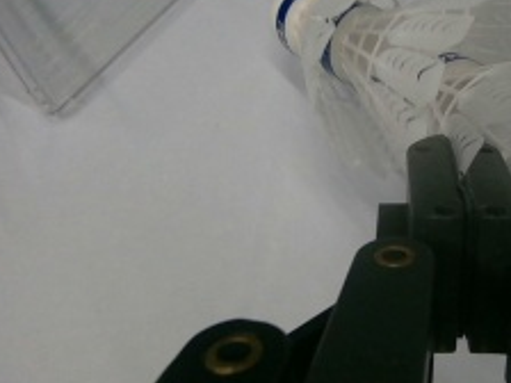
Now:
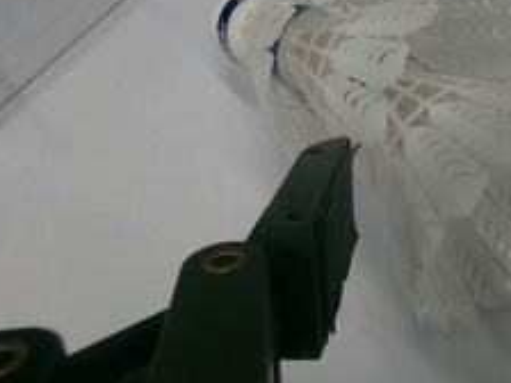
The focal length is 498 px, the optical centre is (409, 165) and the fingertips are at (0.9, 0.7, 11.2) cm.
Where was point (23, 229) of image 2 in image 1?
[105, 197]
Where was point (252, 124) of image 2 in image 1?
[305, 106]
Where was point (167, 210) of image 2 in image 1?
[230, 183]
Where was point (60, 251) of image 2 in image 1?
[137, 218]
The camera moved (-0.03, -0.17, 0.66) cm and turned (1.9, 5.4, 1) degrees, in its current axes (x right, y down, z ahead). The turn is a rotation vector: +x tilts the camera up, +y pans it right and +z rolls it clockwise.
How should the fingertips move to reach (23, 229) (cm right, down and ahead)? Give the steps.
In image 1: (105, 197)
Lens distortion: small
Without the rotation = (105, 197) rotated by (-1.9, -5.4, -1) degrees = (36, 222)
Parallax in x = 36 - 23 = 13 px
Pixels from centre = 36 - 409 = -373 px
Depth = (focal length * move right - pixels from centre * move ahead) / parallax = (498 * (-0.03) - (-373) * 0.66) / 13 = (-14.94 - (-246.18)) / 13 = 231.24 / 13 = 17.8 cm
Right of the camera ~ -14.0 cm
Down from the camera ~ 2.3 cm
From the fingertips = (right, down, depth) - fingertips = (-14.0, 2.3, 17.8) - (0.9, 0.7, 11.2) = (-14.9, 1.6, 6.6) cm
Between the fingers? no
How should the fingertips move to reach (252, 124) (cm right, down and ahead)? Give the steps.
In image 1: (305, 106)
Lens distortion: small
Without the rotation = (305, 106) rotated by (-1.9, -5.4, -1) degrees = (254, 124)
Parallax in x = 254 - 252 = 2 px, too small to triangulate
Depth by eye ~ 17.1 cm
Right of the camera = (x - centre x) * depth / focal length = (252 - 409) * 17.1 / 498 = -5.4 cm
Down from the camera = (y - centre y) * depth / focal length = (124 - 165) * 17.1 / 498 = -1.4 cm
From the fingertips = (right, down, depth) - fingertips = (-5.4, -1.4, 17.1) - (0.9, 0.7, 11.2) = (-6.3, -2.1, 5.9) cm
Between the fingers? no
